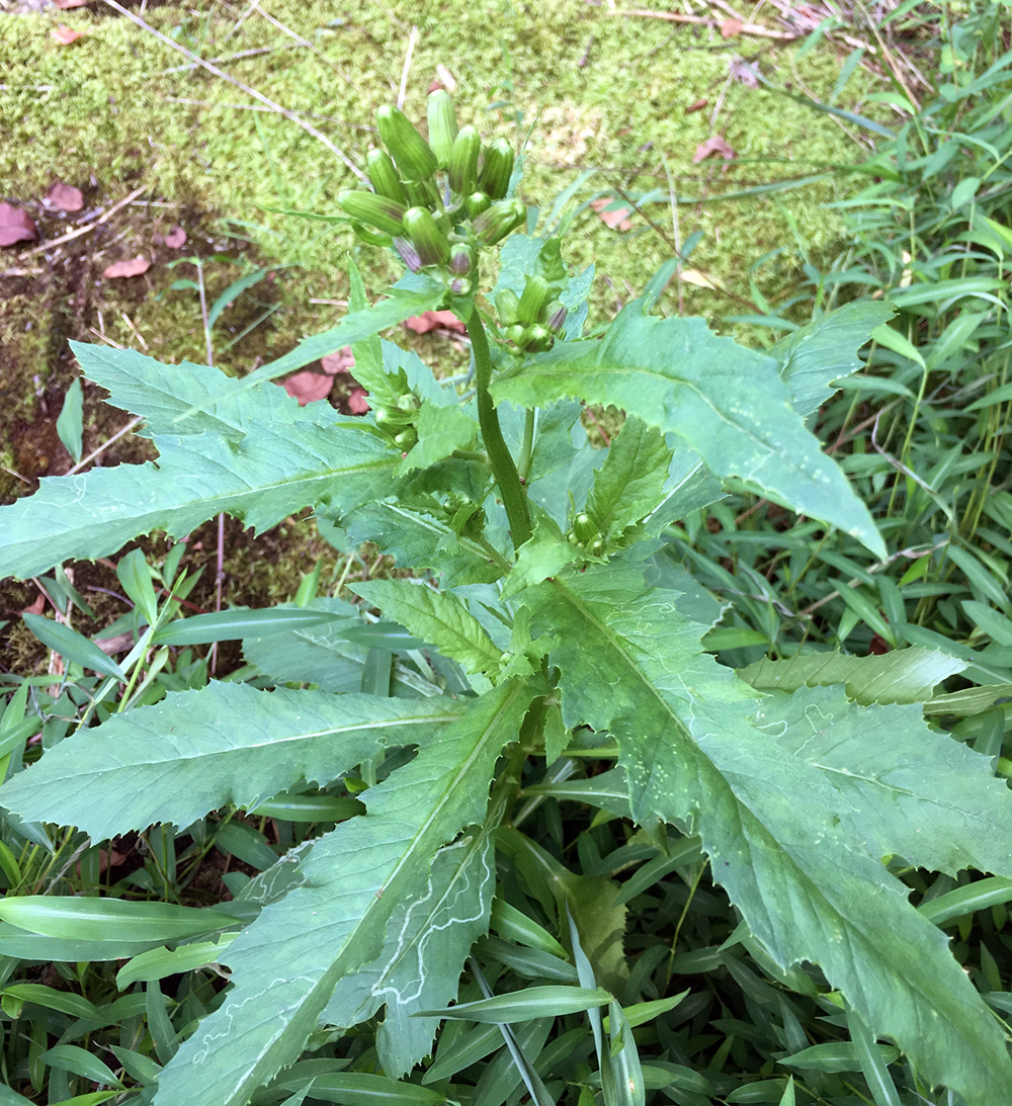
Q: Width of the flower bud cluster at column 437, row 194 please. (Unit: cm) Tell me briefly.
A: It's about 4.1 centimeters across.
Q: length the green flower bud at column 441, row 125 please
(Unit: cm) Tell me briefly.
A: I'd say 1.7 centimeters.
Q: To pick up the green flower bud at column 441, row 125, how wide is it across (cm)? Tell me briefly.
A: About 0.6 centimeters.
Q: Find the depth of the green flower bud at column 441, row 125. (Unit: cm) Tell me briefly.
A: It's roughly 19.7 centimeters from the lens.
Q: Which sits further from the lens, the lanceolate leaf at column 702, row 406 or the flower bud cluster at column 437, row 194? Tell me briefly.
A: The flower bud cluster is the more distant one.
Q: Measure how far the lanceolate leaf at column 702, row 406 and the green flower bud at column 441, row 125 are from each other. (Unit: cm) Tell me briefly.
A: 8.7 centimeters
